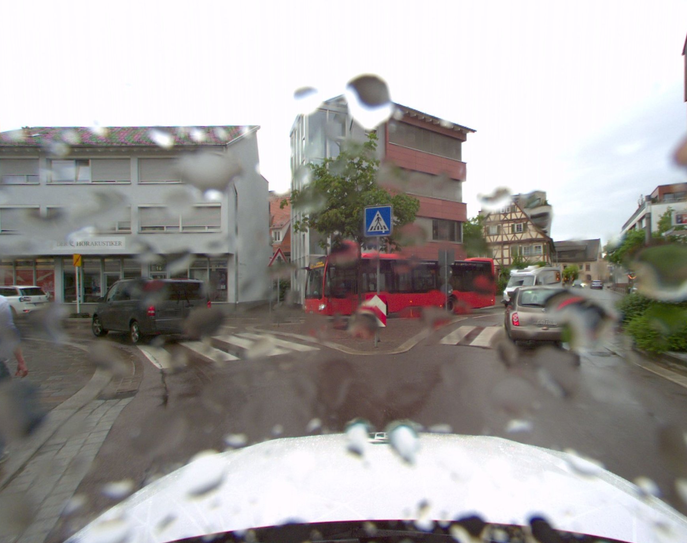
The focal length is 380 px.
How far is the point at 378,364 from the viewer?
23.2 feet

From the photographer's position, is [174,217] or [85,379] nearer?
[85,379]

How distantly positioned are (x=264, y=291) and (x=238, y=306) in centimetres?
591

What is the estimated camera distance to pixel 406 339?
8992 mm

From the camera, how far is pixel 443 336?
10758mm

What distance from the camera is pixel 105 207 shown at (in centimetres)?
2277

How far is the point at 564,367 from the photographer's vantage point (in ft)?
21.5

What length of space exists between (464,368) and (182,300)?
26.5ft

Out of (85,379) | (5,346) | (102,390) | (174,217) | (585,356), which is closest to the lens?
(5,346)

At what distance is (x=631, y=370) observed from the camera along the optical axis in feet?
20.3

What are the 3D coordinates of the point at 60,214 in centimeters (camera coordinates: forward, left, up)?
(2304, 1557, 309)

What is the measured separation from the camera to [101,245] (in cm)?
2261

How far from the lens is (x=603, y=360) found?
7.21 m

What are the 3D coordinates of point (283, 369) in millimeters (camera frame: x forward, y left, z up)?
(7148, 1081, -1812)

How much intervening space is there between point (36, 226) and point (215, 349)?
64.1 ft

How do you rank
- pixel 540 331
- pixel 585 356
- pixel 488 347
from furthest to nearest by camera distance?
1. pixel 488 347
2. pixel 540 331
3. pixel 585 356

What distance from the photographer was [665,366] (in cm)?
628

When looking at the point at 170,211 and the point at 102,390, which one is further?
the point at 170,211

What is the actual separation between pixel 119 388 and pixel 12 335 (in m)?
3.27

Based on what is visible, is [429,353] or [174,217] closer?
[429,353]

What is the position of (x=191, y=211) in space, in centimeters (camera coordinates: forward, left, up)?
(2233, 830, 324)

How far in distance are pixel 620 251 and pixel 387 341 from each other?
3769 cm

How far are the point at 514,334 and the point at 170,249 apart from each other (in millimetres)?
19323
